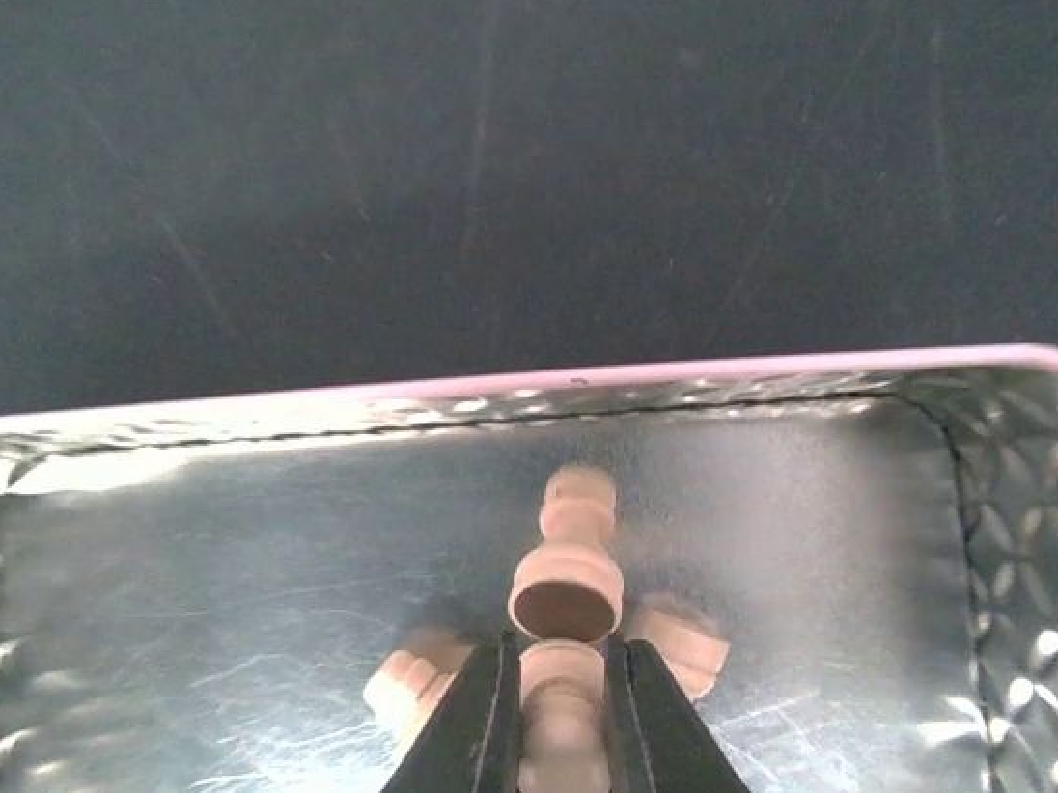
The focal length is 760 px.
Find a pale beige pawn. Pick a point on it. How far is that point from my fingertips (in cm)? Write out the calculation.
Where the fingertips would meet: at (560, 683), depth ≈ 9.6 cm
Pale beige pawn: at (690, 641), depth ≈ 11.9 cm
Forward = object depth - fingertip depth = 11.9 - 9.6 = 2.3 cm
Right of the fingertips ≈ 2.1 cm
Down from the fingertips ≈ 0.1 cm
Total distance = sqrt(forward^2 + right^2 + down^2) = sqrt(2.3^2 + 2.1^2 + 0.1^2) = 3.1 cm
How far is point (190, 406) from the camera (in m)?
0.09
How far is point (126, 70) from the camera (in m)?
0.15
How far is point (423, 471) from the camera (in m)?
0.13
